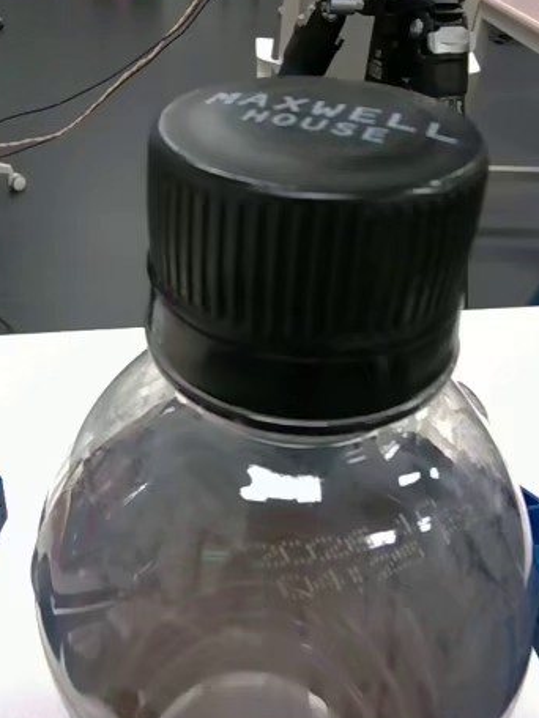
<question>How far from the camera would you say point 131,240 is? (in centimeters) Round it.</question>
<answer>approx. 201 centimeters</answer>
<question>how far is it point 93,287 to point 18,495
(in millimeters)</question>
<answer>approx. 1626 millimeters</answer>
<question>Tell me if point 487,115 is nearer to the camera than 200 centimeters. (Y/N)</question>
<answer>N</answer>
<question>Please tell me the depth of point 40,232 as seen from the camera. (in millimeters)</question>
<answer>approx. 1998 millimeters</answer>
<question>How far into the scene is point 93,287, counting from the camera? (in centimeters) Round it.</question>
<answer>approx. 178 centimeters</answer>
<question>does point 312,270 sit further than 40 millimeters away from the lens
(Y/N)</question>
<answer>Y</answer>
